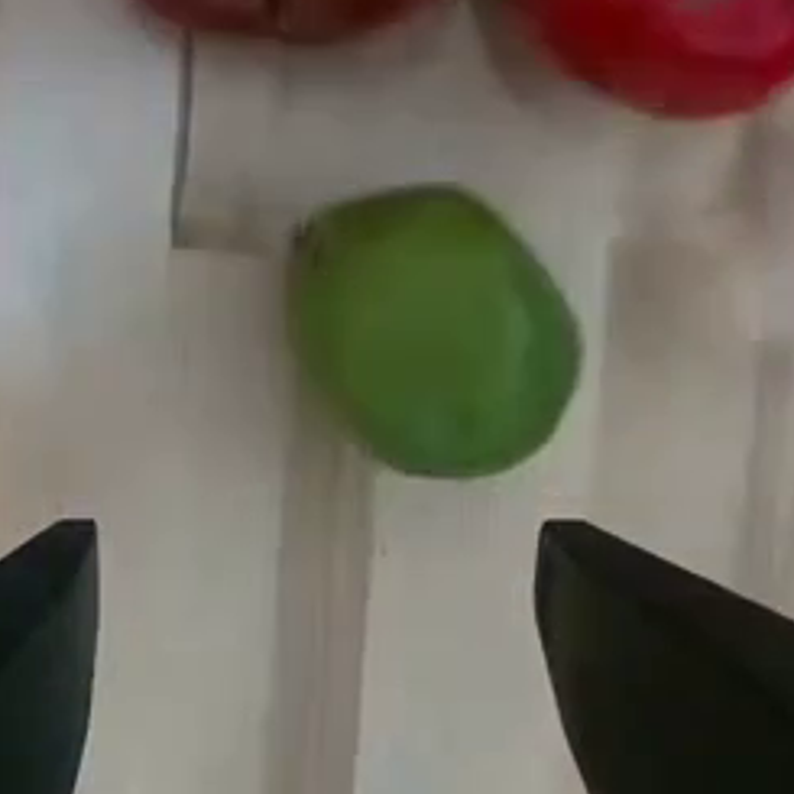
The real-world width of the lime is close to 1.6 in.
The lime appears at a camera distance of 6.5 in.
